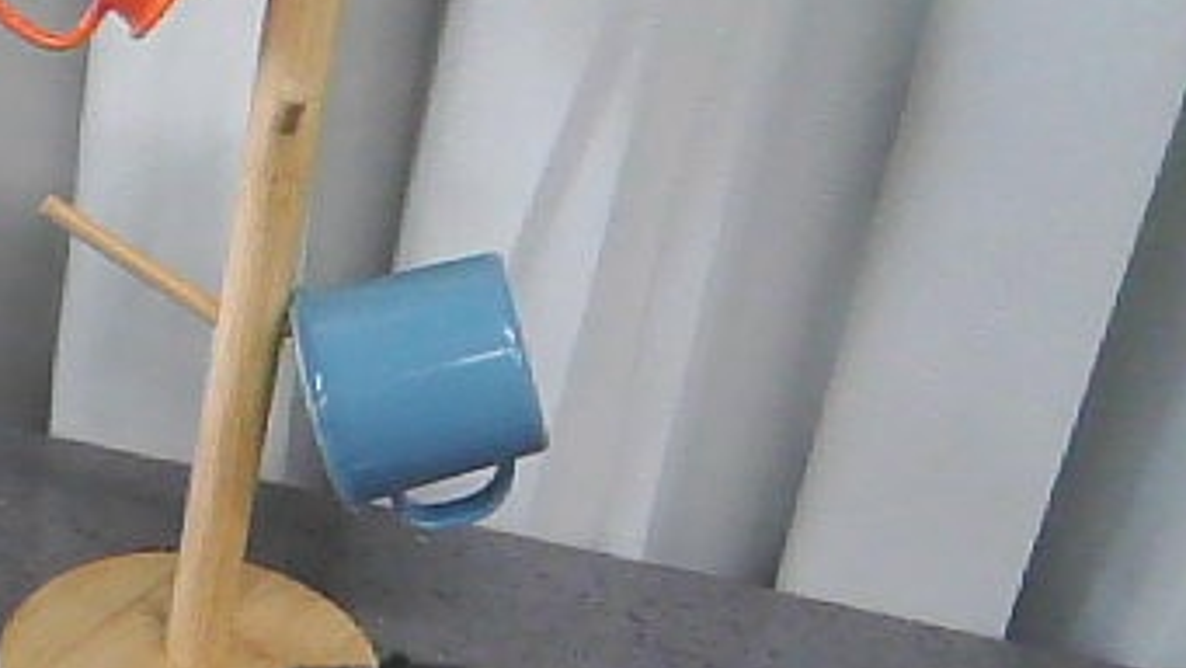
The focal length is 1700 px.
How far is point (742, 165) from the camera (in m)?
0.632
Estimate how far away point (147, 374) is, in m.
0.707
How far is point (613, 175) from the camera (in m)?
0.630
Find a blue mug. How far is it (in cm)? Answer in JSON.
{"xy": [419, 380], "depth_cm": 50.9}
